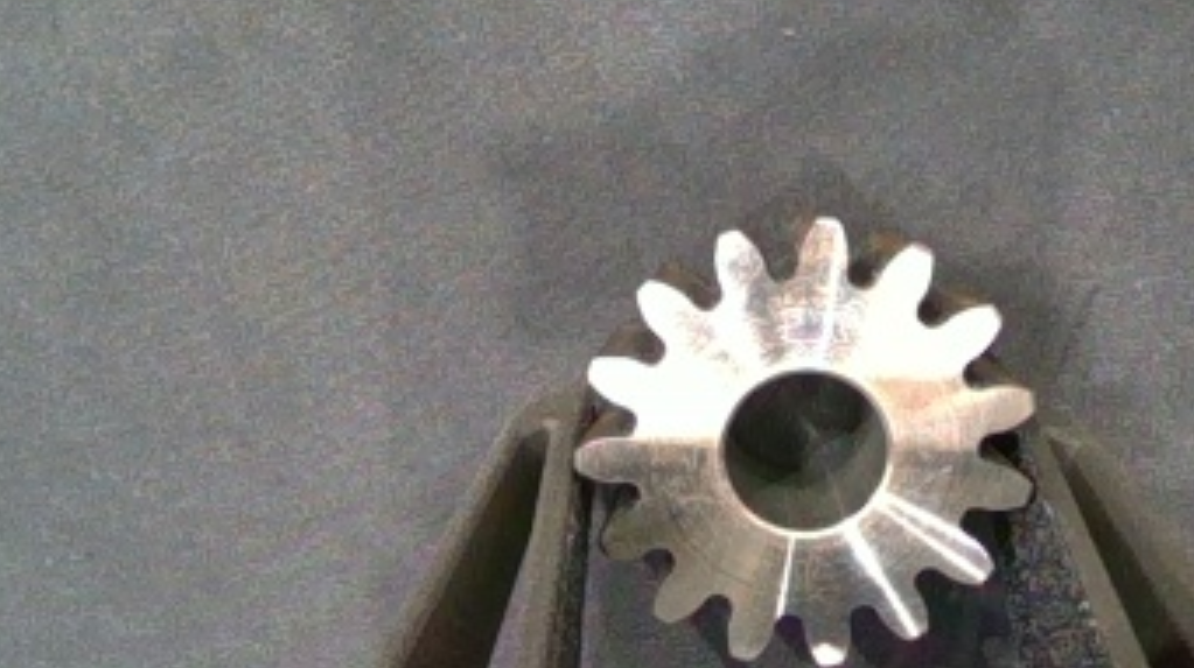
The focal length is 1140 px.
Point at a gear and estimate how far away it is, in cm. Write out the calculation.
Location: (807, 466)
Edges: (734, 233), (864, 606)
Size in pixels = √((864 - 734)² + (606 - 233)²) = 395 px
Actual size ≈ 3.7 cm
Distance = focal length · actual size / size in pixels = 1140 · 3.7 / 395 = 10.7 cm
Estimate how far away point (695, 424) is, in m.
0.104
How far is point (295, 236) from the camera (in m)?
0.124
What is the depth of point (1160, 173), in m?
0.121
